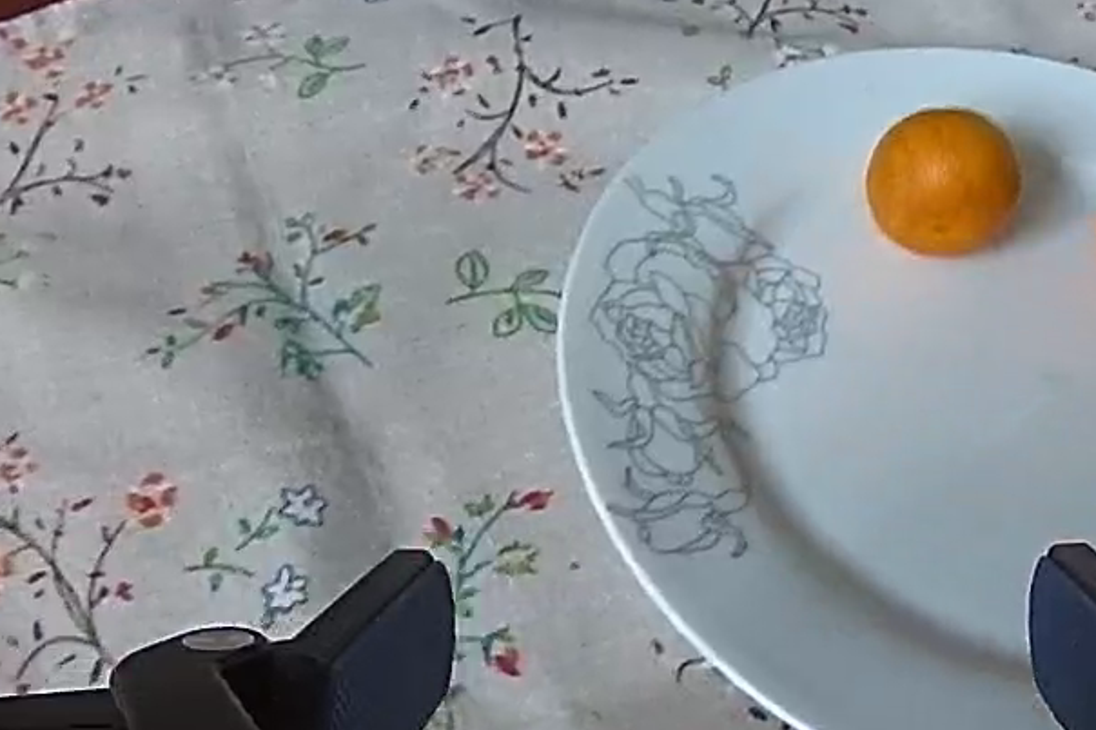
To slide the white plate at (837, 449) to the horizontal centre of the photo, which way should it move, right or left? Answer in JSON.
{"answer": "left"}
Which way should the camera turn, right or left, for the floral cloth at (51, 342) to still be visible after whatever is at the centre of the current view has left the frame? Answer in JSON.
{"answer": "left"}
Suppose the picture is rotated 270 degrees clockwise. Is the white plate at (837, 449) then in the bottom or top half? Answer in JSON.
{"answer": "top"}
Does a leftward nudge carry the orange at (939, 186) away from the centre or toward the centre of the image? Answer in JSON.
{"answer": "toward the centre"}
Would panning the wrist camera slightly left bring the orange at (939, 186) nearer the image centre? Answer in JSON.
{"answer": "no"}
